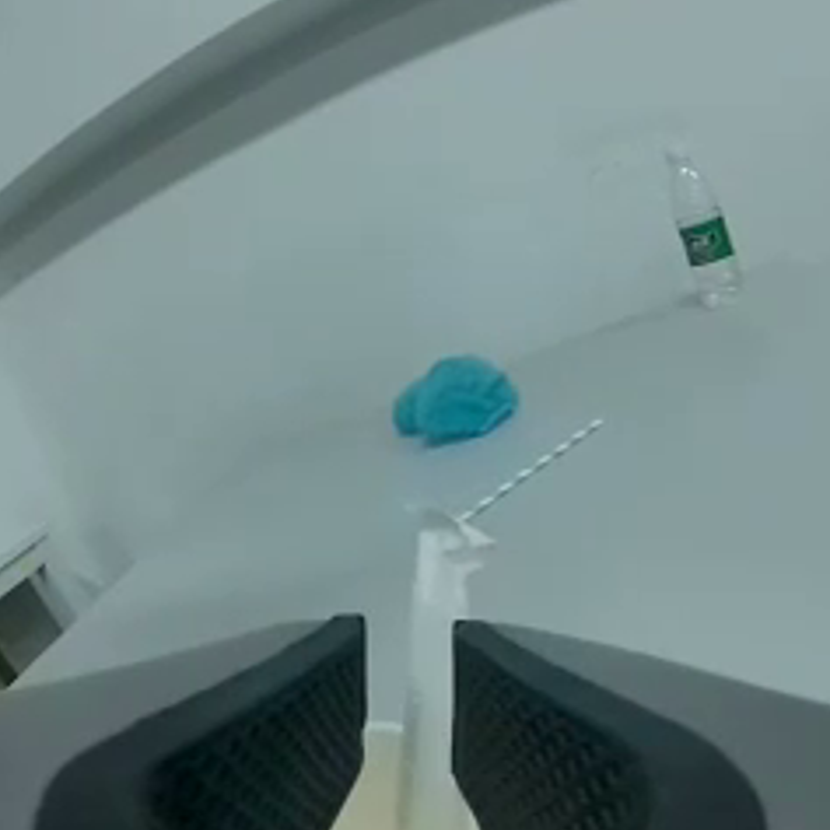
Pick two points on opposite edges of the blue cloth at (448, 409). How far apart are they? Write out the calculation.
Physical span ≈ 12.5 cm
Edge pixels: (418, 433), (498, 370)
Span in the image = √((498 − 418)² + (433 − 370)²) = 102 px
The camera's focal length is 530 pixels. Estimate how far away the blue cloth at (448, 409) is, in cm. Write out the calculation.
Depth = focal length × physical span / span in the image = 530 × 12.5 / 102 = 65.0 cm
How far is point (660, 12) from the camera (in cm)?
83.1
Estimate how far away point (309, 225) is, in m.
1.022
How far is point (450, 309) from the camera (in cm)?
102.1
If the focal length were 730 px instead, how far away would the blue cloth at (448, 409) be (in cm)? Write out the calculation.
Depth = focal length × physical span / span in the image = 730 × 12.5 / 102 = 89.5 cm
